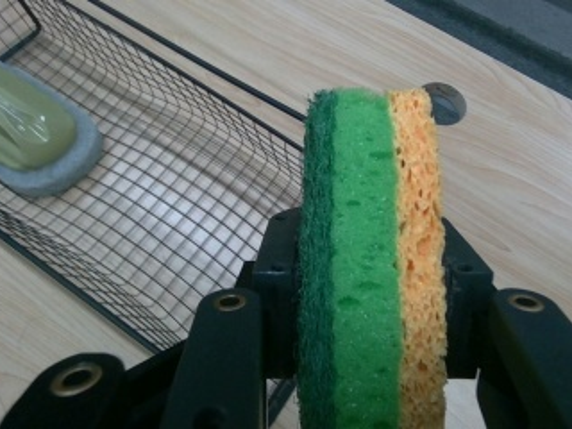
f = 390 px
Along the viewing direction, how far away is point (x=281, y=304)? Roughly is fine.

8 cm.

Camera-to-green-and-yellow sponge at pixel (x=372, y=242) range? Roughly is fine.

7 cm.

Can you tell how far point (x=526, y=183) is from the camera? Roughly is fine.

32 cm.

What is the depth value of point (x=360, y=67)? Roughly is fine.

37 cm.

What's the distance to point (x=235, y=199) from the camera position? Roughly is fine.

32 cm.

How far off is the green-and-yellow sponge at pixel (x=372, y=242) from point (x=526, y=183)? Roughly is fine.

32 cm.

